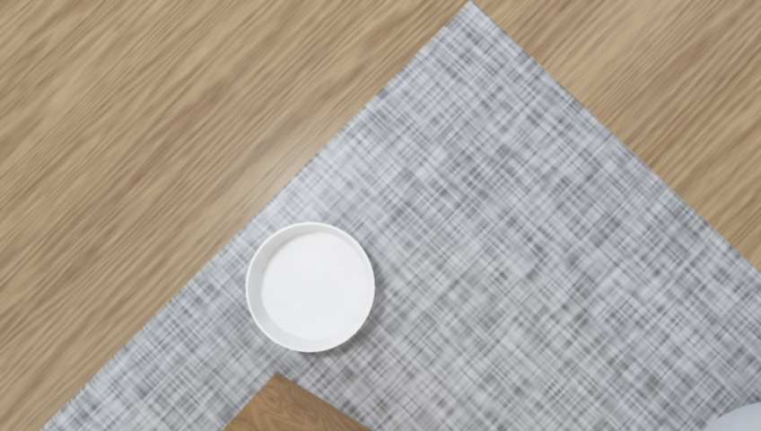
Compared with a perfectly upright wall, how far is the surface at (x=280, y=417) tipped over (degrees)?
0°

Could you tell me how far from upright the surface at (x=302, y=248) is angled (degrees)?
90°

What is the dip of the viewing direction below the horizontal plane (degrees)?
86°

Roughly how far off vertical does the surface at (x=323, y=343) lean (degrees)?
12°

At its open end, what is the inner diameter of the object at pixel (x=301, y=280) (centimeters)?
7 cm

